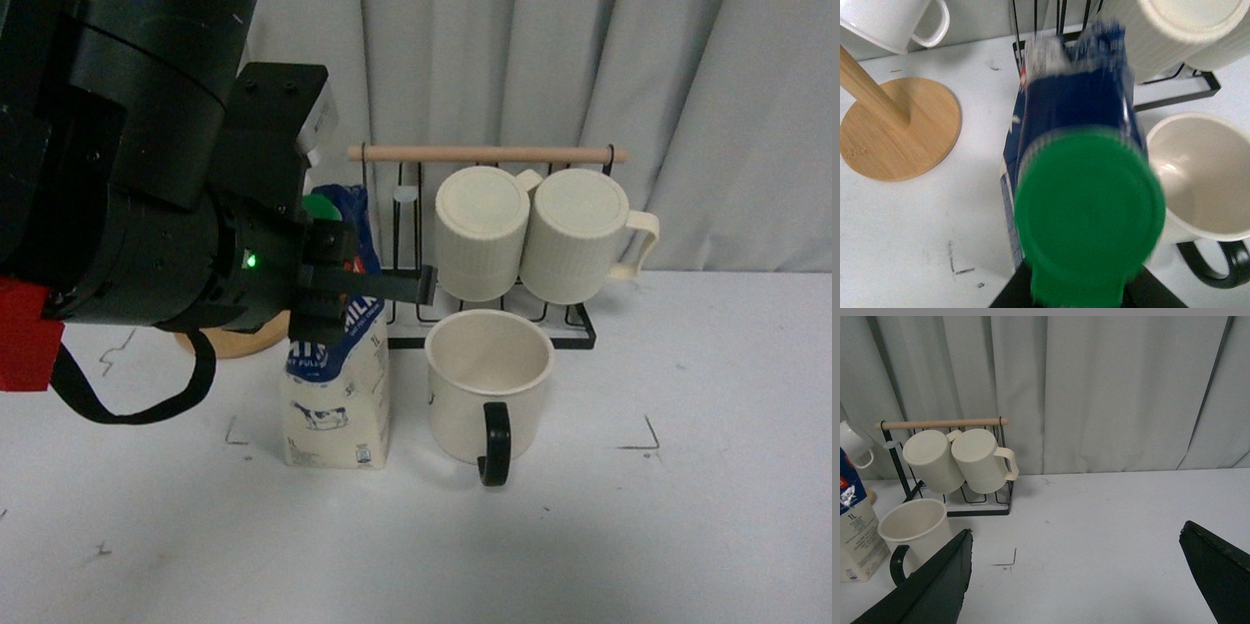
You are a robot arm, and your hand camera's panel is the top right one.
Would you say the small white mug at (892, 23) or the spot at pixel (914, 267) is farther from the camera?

the spot at pixel (914, 267)

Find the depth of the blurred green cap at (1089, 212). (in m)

roughly 0.055 meters

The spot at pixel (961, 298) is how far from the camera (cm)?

roughly 21.7 centimeters

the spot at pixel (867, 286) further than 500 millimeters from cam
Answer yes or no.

no

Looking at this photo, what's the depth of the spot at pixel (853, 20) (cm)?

roughly 15.9 centimeters

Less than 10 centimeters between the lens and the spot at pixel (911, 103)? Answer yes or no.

no

